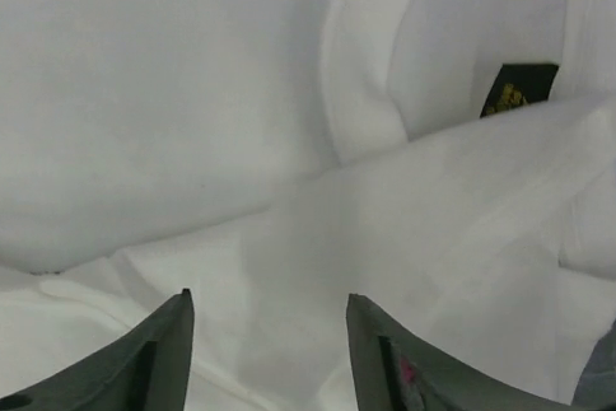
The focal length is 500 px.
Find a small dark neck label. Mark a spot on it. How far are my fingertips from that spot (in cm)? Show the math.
Where the fingertips would meet: pixel (270, 306), depth ≈ 14.9 cm
Small dark neck label: pixel (523, 83), depth ≈ 20.0 cm
Forward = object depth - fingertip depth = 20.0 - 14.9 = 5.1 cm
Right of the fingertips ≈ 10.2 cm
Down from the fingertips ≈ -8.3 cm
Distance = √(forward² + right² + down²) = √(5.1² + 10.2² + (-8.3)²) = 14.1 cm
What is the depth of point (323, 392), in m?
0.221
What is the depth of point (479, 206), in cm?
21.0
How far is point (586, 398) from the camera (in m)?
0.227
